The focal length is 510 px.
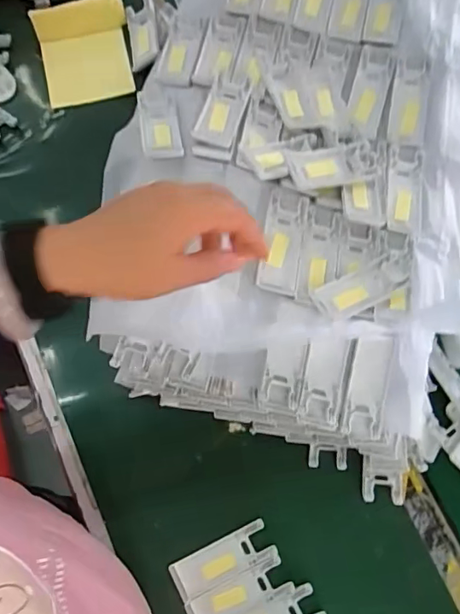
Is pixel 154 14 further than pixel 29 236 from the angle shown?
Yes

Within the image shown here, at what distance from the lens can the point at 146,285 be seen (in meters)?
0.321

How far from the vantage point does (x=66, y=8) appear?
2.493 feet

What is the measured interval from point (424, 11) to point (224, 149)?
306mm

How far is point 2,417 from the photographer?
1.304 meters

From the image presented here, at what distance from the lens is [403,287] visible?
0.515m

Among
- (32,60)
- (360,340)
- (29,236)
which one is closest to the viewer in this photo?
(29,236)

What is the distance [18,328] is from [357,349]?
1.010 ft

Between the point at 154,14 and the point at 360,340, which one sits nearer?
the point at 360,340

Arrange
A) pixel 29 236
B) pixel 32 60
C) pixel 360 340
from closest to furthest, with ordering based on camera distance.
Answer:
pixel 29 236 < pixel 360 340 < pixel 32 60

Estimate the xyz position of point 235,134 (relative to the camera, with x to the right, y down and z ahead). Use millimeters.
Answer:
(3, -161, 545)

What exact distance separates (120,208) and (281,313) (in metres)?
0.210

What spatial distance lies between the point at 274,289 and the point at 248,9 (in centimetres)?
34.6

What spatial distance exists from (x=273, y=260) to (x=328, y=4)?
34.2 cm

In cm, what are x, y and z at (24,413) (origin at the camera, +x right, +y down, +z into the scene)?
(-55.8, 30.0, 132.0)

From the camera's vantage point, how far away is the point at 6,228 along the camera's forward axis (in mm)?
310

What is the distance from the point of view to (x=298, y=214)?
0.533 meters

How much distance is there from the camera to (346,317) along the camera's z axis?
0.491 m

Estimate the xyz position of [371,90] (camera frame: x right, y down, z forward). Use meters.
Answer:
(0.156, -0.228, 0.628)

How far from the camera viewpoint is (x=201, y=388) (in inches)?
18.81

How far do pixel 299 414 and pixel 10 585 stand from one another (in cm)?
31.0

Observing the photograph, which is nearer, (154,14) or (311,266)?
(311,266)

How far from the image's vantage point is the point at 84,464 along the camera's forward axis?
1.722 ft
